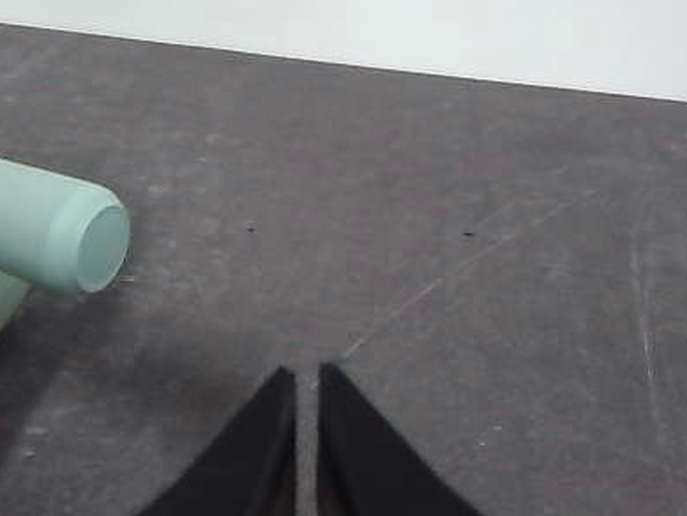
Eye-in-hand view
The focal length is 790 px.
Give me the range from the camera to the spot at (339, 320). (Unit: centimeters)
38.4 cm
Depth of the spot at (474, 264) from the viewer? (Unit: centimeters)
44.5 cm
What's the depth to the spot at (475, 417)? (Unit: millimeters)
338 mm
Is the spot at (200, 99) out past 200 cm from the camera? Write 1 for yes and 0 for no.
0
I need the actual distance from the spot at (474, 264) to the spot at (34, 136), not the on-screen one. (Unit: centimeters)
29.8 cm
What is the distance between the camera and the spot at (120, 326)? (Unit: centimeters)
35.9 cm
